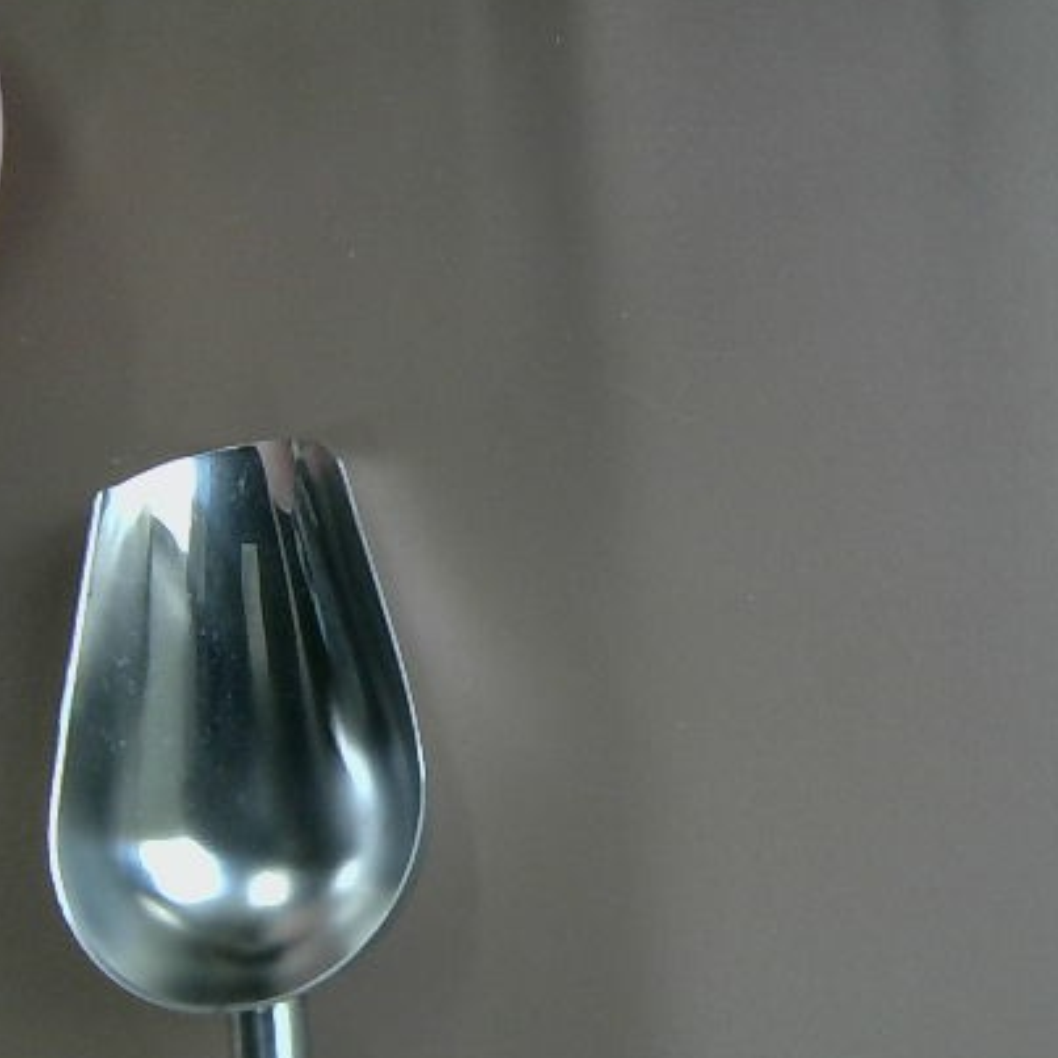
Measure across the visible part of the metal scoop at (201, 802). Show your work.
Real size ~ 9.8 cm
Endpoints: (53, 787), (424, 826)
Size in the image = sqrt((424 - 53)**2 + (826 - 787)**2) = 373 px
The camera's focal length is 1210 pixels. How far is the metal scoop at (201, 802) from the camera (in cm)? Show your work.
Depth = focal length * real size / size in the image = 1210 * 9.8 / 373 = 31.8 cm
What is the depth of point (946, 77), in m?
0.335
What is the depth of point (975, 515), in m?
0.331
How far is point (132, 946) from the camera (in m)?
0.299
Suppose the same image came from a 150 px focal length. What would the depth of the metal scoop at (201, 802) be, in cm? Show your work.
Depth = focal length * real size / size in the image = 150 * 9.8 / 373 = 3.9 cm
